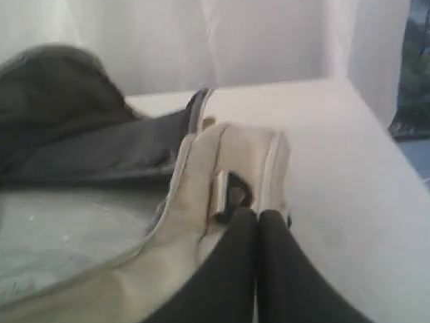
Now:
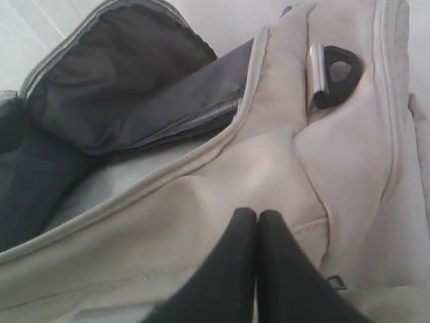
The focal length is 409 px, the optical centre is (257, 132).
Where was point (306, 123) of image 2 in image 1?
[206, 229]
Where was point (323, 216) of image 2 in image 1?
hidden
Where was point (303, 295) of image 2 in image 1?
on the gripper
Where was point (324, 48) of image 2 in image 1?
[229, 174]
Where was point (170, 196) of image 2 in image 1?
[100, 285]
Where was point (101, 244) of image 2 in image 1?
[37, 314]
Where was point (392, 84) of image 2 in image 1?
hidden
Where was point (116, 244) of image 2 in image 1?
[48, 315]
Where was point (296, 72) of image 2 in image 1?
[205, 186]
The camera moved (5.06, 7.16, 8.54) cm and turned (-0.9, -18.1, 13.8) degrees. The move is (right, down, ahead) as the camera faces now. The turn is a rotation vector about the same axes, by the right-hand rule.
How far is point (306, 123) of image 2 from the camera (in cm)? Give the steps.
In image 1: (206, 229)
Lens distortion: small
With the camera's turn undone = (206, 229) rotated by (0.9, 18.1, -13.8) degrees = (360, 218)
Disparity in y = 218 - 123 = 95 px
Pixels from centre = 218 - 132 = 86 px
Depth = (focal length * move down - pixels from centre * move ahead) / disparity = (409 * 7.16 - 86 * 8.54) / 95 = (2928.44 - 734.44) / 95 = 2194 / 95 = 23.1 cm
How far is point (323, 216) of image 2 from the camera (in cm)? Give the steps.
In image 1: hidden, so can't triangulate
Depth ≈ 15.9 cm
